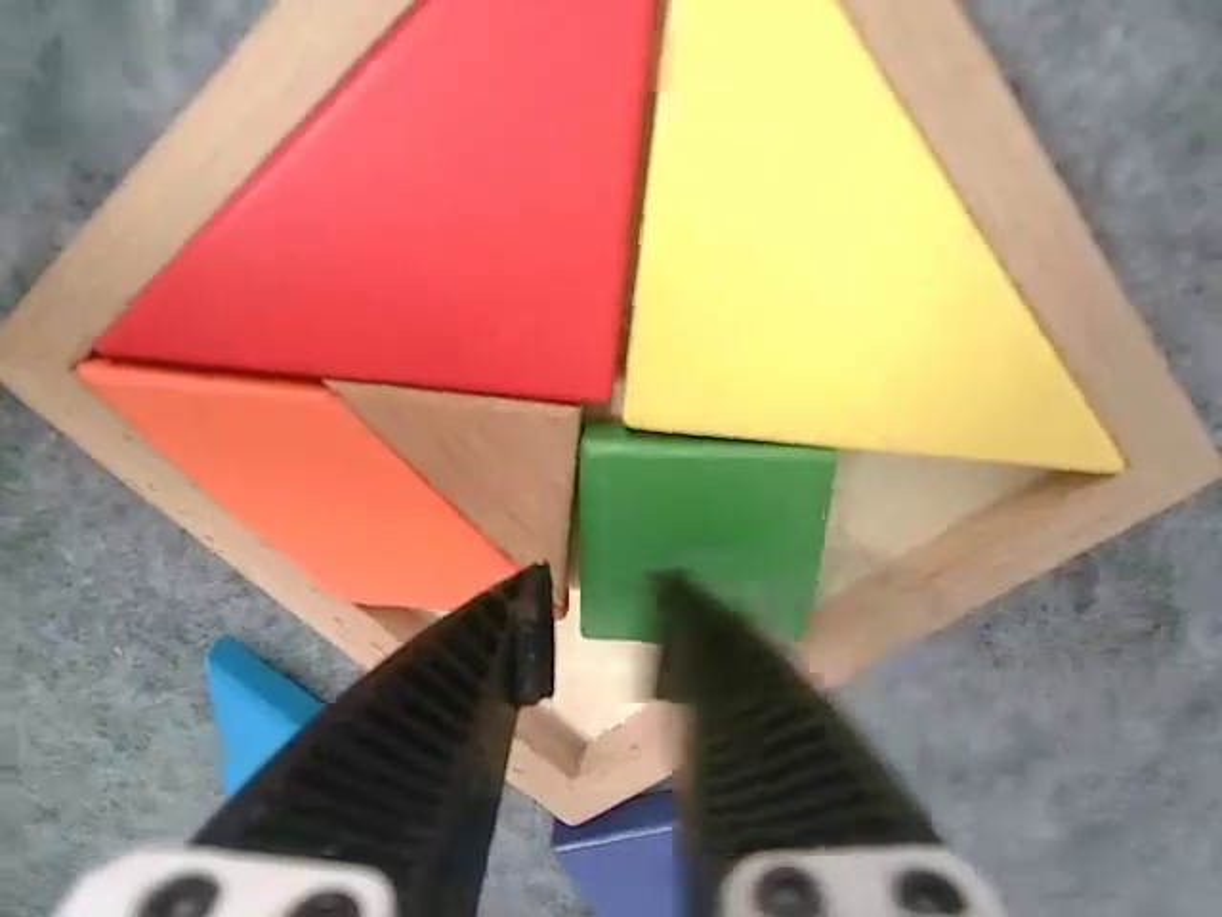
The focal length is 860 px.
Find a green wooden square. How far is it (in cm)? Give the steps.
Location: (707, 526)
Endpoints: (576, 528), (822, 549)
Apparent size = sqrt((822 - 576)^2 + (549 - 528)^2) = 247 px
Physical size ≈ 3.6 cm
Distance from the camera = focal length * physical size / apparent size = 860 * 3.6 / 247 = 12.5 cm
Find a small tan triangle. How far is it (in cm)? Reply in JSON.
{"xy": [476, 461], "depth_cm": 12.2}
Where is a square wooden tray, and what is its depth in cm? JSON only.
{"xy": [209, 201], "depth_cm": 10.6}
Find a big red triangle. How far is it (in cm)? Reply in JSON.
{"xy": [442, 209], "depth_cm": 10.5}
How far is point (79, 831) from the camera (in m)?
0.182
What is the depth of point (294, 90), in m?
0.100
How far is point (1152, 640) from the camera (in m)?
0.150
